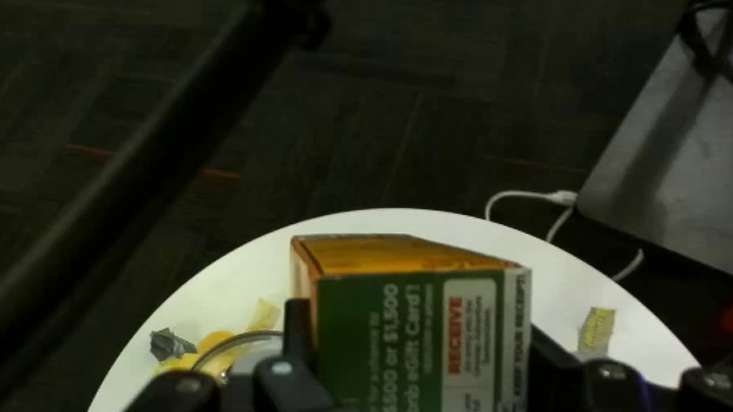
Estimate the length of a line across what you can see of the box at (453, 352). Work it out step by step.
Real size ≈ 4.8 cm
Opposite edges: (318, 352), (528, 352)
Apparent size = 528 - 318 = 210 px
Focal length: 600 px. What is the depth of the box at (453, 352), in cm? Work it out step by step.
Depth = focal length * real size / apparent size = 600 * 4.8 / 210 = 13.7 cm
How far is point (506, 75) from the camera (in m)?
1.727
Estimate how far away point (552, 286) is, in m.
0.590
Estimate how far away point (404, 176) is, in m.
1.606
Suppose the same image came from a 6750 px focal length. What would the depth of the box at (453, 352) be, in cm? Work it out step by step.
Depth = focal length * real size / apparent size = 6750 * 4.8 / 210 = 154.3 cm
